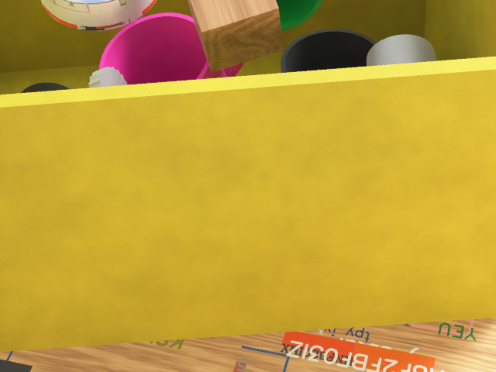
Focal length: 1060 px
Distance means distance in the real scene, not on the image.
The segment joining point (67, 260) and point (86, 304) has a length of 4.6cm.
The camera depth at point (323, 263) is 66.1cm.
The real-world distance between point (301, 296) and point (323, 263) is approximately 3.6cm.
Point (325, 356) and point (483, 11) are 24.3cm apart.
The z-distance from the camera to point (483, 11) is 64.5cm.
The estimated depth of point (86, 304) from the camera is 68.5cm.
